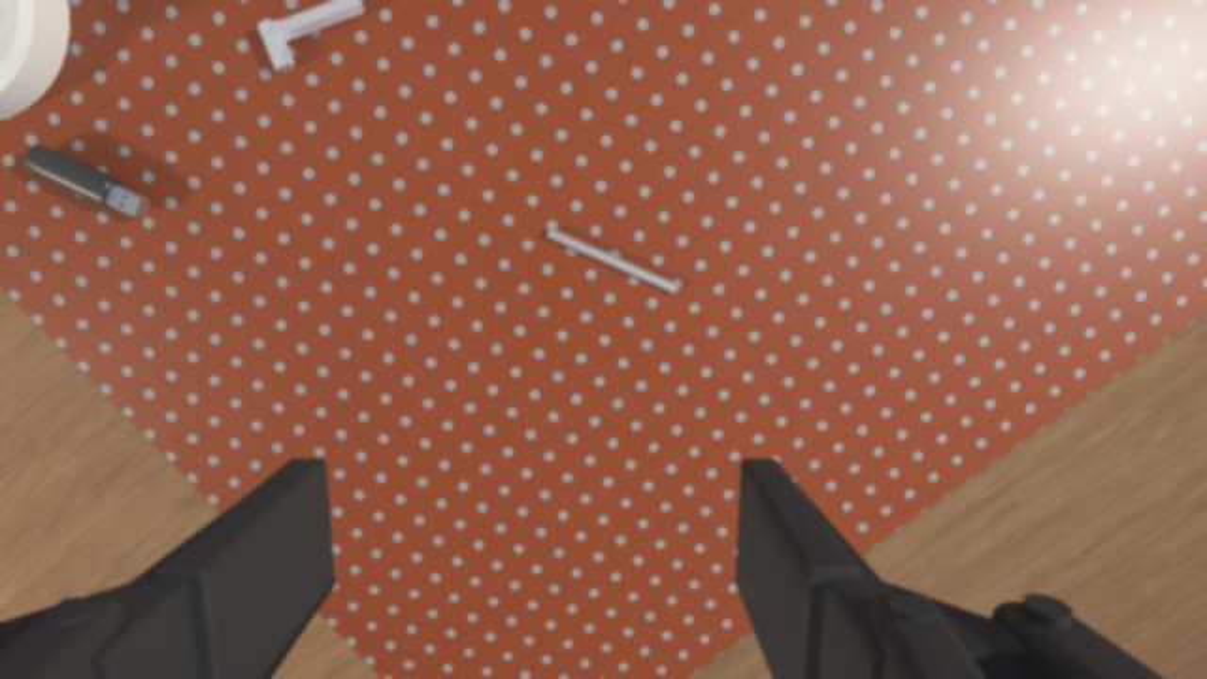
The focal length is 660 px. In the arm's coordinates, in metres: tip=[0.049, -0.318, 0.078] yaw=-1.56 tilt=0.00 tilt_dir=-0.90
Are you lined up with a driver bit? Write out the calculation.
Driver bit: pixel (611, 261)
Where the gripper would land: (566, 344)
Error right in the picture ~ 0.019 m
Error up in the picture ~ 0.037 m
Picture right, in the arm's axes = (cos(yaw), sin(yaw)) = (cos(-1.56), sin(-1.56)) = (0.011, -1.000)
Picture up, in the arm's axes = (-sin(yaw), cos(yaw)) = (1.000, 0.011)
Move = error right * picture right + error up * picture up = 0.019 * (0.011, -1.000) + 0.037 * (1.000, 0.011) = (0.037, -0.019) m
Goal = tip + move = (0.049, -0.318) + (0.037, -0.019) = (0.086, -0.337) m
Length of the move = sqrt(0.037**2 + (-0.019)**2) = 0.042 m
Lined up (within 0.02 m)? 0.042 >= 0.02, so no
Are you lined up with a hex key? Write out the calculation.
Hex key: pixel (300, 27)
Where the gripper would land: (566, 344)
Error right in the picture ~ -0.104 m
Error up in the picture ~ 0.127 m
Picture right, in the arm's axes = (cos(yaw), sin(yaw)) = (cos(-1.56), sin(-1.56)) = (0.011, -1.000)
Picture up, in the arm's axes = (-sin(yaw), cos(yaw)) = (1.000, 0.011)
Move = error right * picture right + error up * picture up = -0.104 * (0.011, -1.000) + 0.127 * (1.000, 0.011) = (0.126, 0.105) m
Goal = tip + move = (0.049, -0.318) + (0.126, 0.105) = (0.175, -0.213) m
Length of the move = sqrt(0.126**2 + 0.105**2) = 0.164 m
Lined up (within 0.02 m)? 0.164 >= 0.02, so no
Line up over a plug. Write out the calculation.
Plug: pixel (85, 180)
Where the gripper would land: (566, 344)
Error right in the picture ~ -0.190 m
Error up in the picture ~ 0.069 m
Picture right, in the arm's axes = (cos(yaw), sin(yaw)) = (cos(-1.56), sin(-1.56)) = (0.011, -1.000)
Picture up, in the arm's axes = (-sin(yaw), cos(yaw)) = (1.000, 0.011)
Move = error right * picture right + error up * picture up = -0.190 * (0.011, -1.000) + 0.069 * (1.000, 0.011) = (0.067, 0.191) m
Goal = tip + move = (0.049, -0.318) + (0.067, 0.191) = (0.116, -0.127) m
Length of the move = sqrt(0.067**2 + 0.191**2) = 0.202 m
Lined up already (within 0.02 m)? 0.202 >= 0.02, so no
